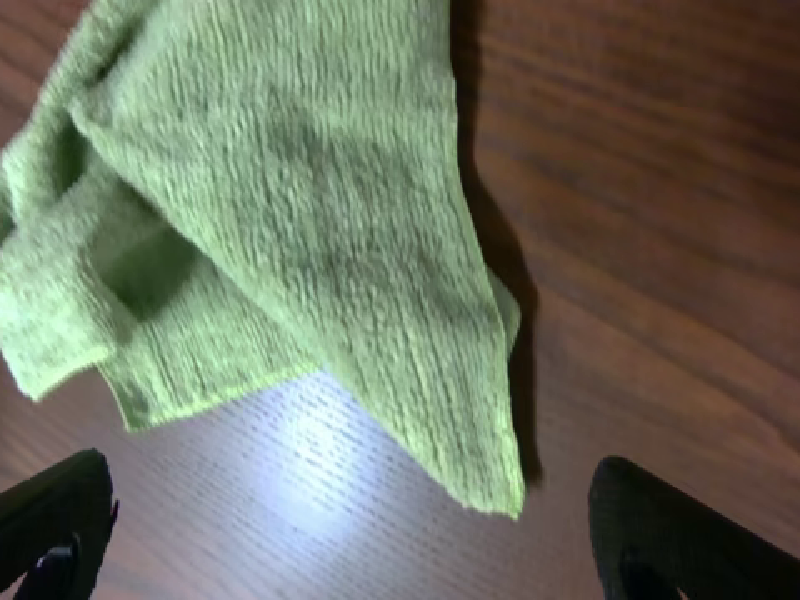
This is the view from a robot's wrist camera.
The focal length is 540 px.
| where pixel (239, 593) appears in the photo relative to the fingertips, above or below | below |
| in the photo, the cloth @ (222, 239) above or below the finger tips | above |
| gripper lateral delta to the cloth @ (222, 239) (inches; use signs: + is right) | -1.6 |
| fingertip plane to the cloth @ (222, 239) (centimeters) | 9.2 |
